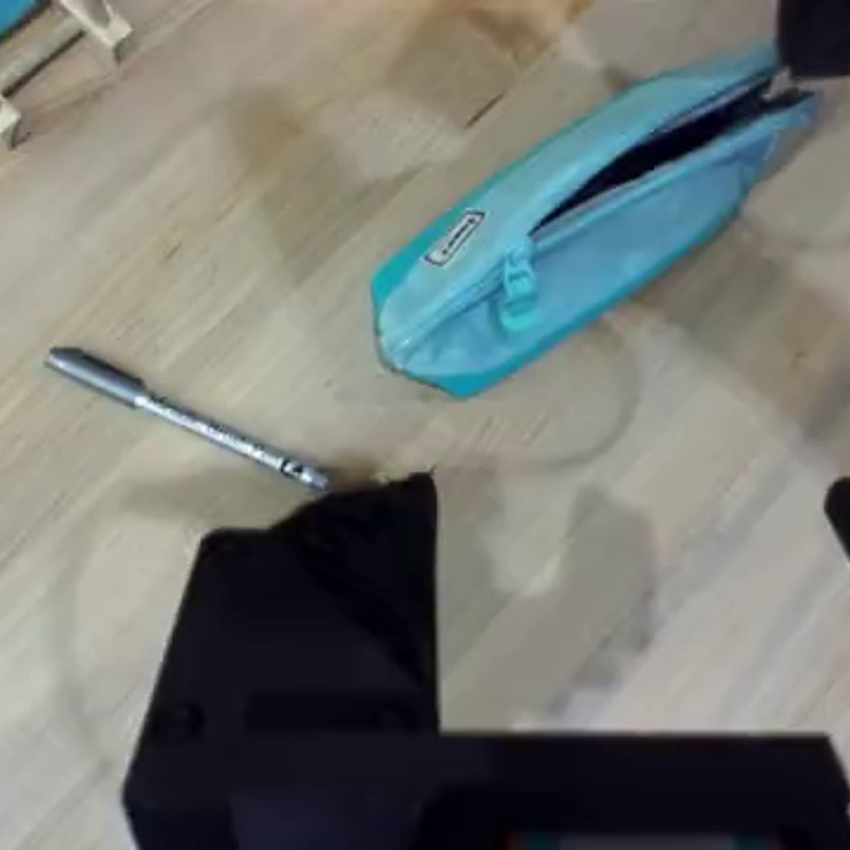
What size is the bag at (x=626, y=190) along its longest edge (centimeters)?
Answer: About 21.1cm
If I drew a straight line from the bag at (x=626, y=190) to the silver-grey pen at (x=107, y=378), how long would it be (centimeters)?
Answer: About 24.5cm
